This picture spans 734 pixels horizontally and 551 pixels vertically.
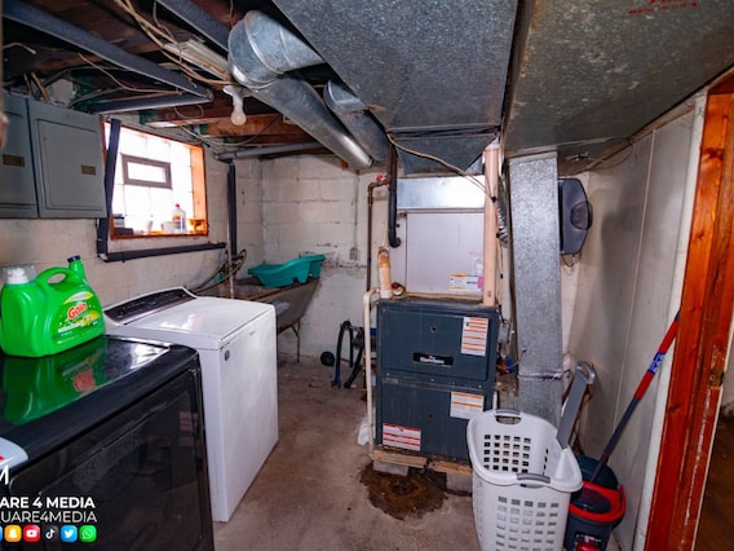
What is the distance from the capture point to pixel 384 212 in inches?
131

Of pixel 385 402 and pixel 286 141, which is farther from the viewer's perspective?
pixel 286 141

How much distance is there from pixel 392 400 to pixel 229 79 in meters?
1.93

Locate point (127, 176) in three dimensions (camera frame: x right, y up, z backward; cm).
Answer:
(-162, 67, -236)

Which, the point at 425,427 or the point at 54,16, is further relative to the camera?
the point at 425,427

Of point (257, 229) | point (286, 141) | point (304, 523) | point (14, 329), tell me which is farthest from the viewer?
point (257, 229)

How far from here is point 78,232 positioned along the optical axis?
2.04m

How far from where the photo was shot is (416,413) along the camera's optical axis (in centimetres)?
207

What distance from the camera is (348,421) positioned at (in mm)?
2673

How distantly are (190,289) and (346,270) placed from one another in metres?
1.45

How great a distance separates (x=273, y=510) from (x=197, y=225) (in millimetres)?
2233

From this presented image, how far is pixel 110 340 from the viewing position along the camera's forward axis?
1472 mm

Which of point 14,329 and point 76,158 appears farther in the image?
point 76,158

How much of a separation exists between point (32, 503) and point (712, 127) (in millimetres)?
2273

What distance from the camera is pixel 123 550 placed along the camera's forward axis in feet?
3.41

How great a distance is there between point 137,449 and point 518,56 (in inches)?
64.8

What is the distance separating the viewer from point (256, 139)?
304 cm

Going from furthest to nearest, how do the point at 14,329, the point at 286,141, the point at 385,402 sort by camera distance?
1. the point at 286,141
2. the point at 385,402
3. the point at 14,329

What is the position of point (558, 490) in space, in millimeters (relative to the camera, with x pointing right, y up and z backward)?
(763, -854, -1349)

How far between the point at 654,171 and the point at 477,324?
1.07 meters

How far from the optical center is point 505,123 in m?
1.46

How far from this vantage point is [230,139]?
3.09m

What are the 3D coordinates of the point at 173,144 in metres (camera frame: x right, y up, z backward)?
(-1.52, 1.03, -2.74)
